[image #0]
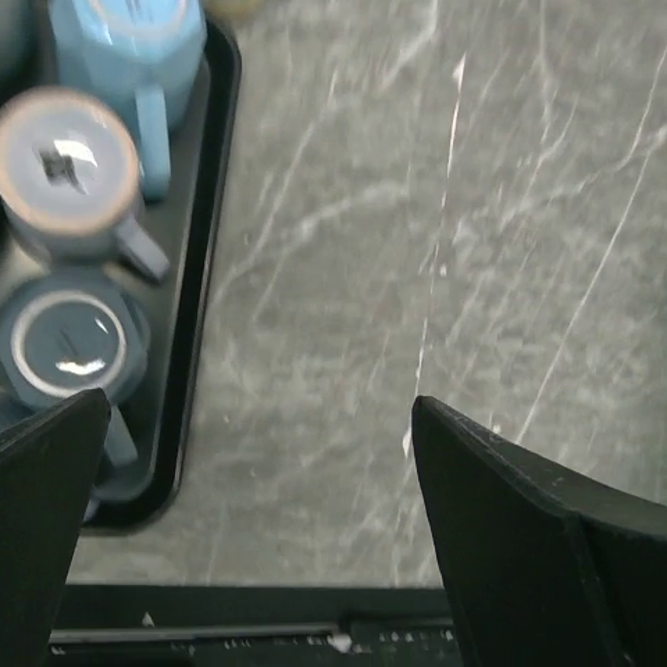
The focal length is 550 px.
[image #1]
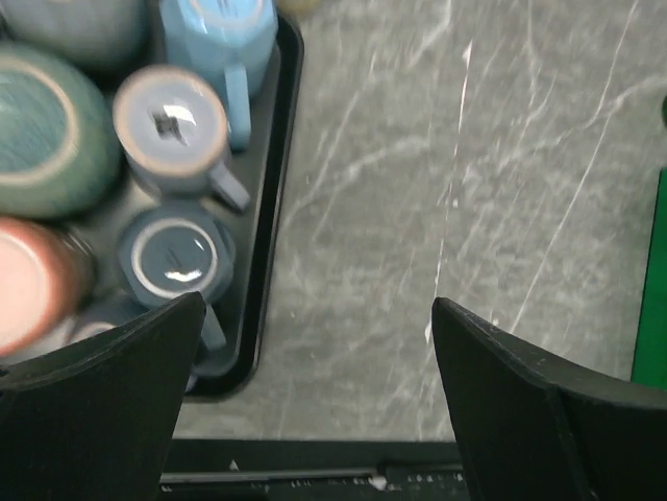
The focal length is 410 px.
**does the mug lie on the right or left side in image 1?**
left

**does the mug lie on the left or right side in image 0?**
left

